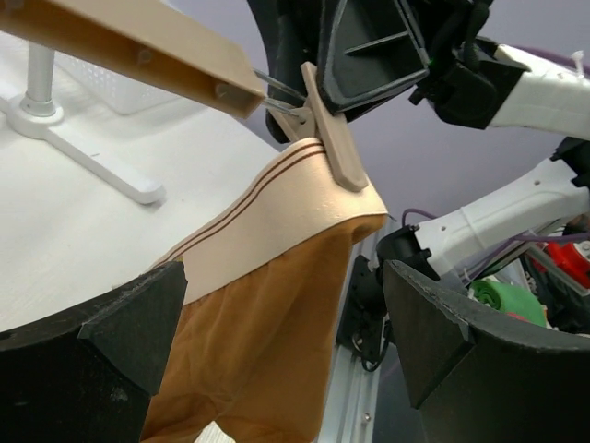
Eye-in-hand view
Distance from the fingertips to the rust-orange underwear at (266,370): 59 mm.
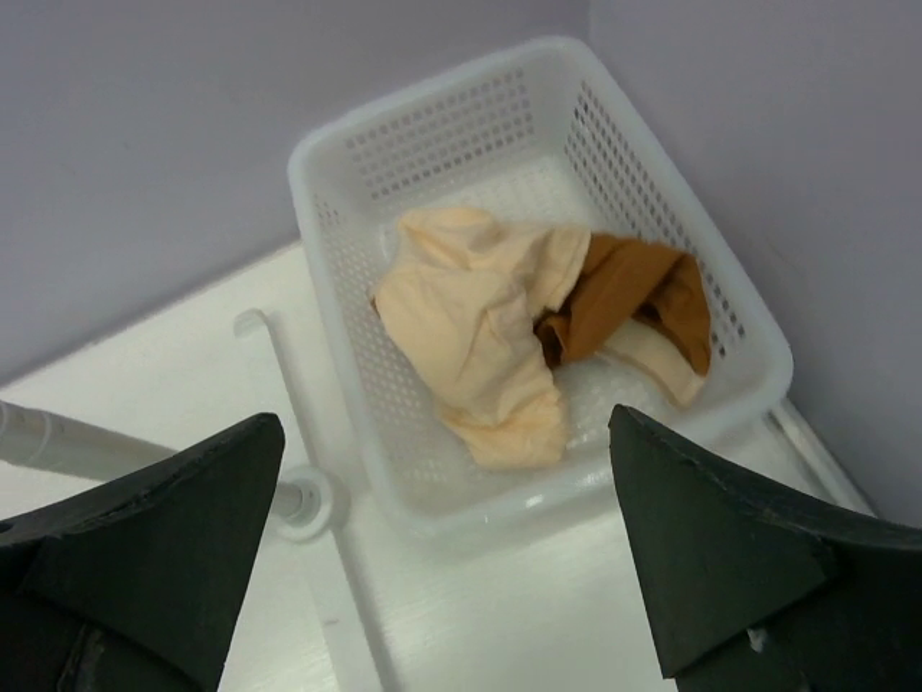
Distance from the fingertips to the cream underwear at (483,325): 242 mm.
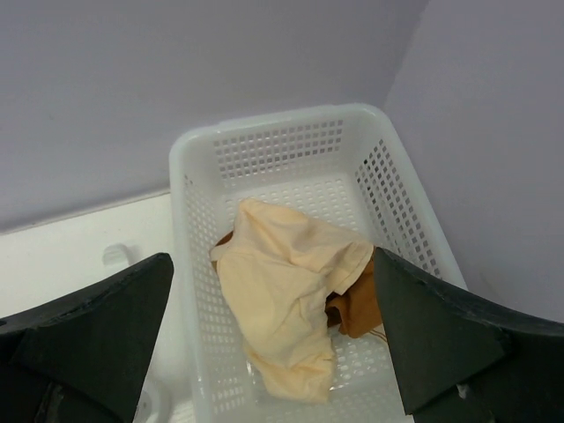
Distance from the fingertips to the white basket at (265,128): 297 mm.
